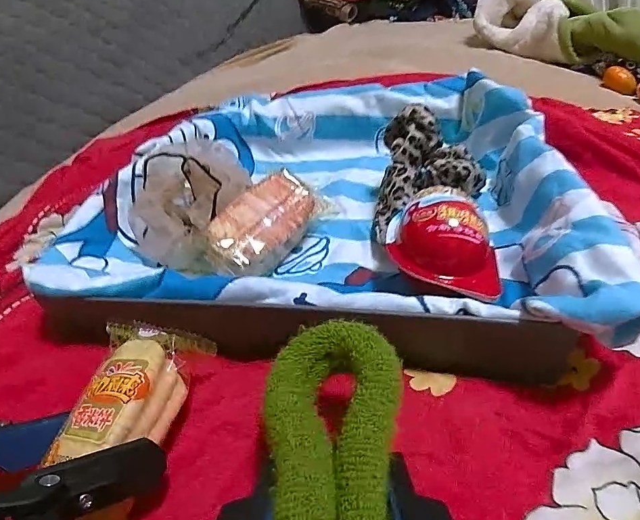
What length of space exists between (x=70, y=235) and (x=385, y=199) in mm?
215

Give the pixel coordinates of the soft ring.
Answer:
(333, 461)

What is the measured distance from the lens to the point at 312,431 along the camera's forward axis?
0.337 ft

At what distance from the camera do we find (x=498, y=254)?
0.214 meters

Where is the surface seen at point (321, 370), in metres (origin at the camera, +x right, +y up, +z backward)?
(0.000, -0.035, -0.130)

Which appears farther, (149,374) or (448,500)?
(149,374)

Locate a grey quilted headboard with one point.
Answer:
(34, 56)

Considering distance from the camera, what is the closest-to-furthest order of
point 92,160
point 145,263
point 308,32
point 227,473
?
point 227,473, point 145,263, point 92,160, point 308,32

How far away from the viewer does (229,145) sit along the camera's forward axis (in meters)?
0.371

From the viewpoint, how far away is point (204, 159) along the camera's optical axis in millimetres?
271

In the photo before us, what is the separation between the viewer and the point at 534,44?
720 mm

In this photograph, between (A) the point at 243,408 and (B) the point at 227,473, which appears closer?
(B) the point at 227,473

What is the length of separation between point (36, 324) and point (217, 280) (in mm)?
170

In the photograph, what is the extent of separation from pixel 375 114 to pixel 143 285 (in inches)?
9.08

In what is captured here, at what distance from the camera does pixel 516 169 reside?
23.2 centimetres

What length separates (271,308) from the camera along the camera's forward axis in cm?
17.1

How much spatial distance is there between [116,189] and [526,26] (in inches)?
34.53

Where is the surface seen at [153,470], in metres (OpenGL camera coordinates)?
(-0.059, -0.070, -0.122)

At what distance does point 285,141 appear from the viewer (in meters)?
0.360
